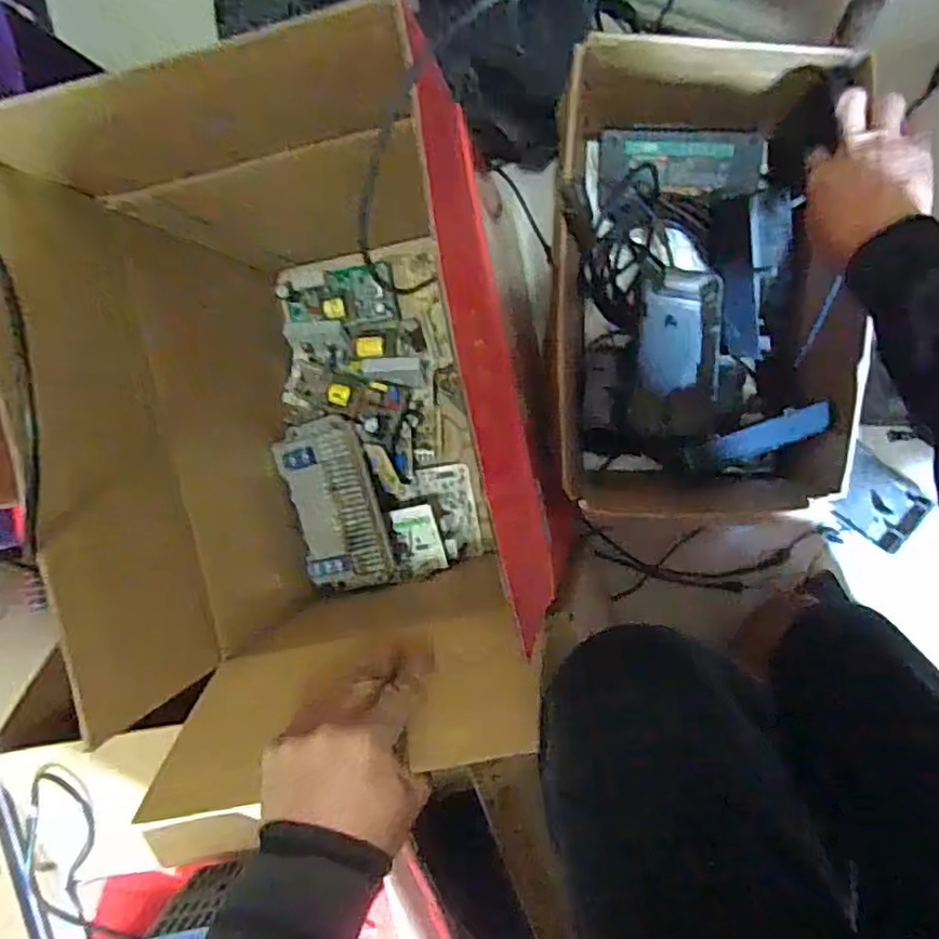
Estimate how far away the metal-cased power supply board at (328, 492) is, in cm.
66.5
